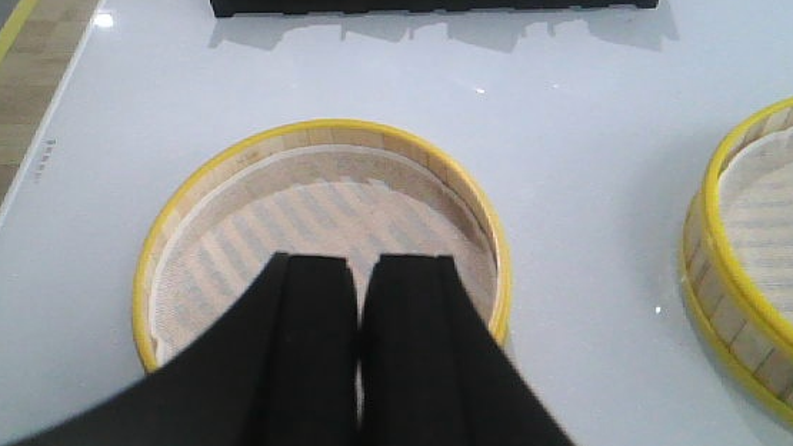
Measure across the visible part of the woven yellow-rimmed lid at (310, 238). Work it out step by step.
Real size ≈ 21.4 cm
Opposite edges: (141, 252), (499, 223)
Size in pixels = √((499 − 141)² + (252 − 223)²) = 359 px
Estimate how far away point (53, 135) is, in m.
0.580
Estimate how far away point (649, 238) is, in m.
0.465
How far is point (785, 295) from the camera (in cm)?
40.2
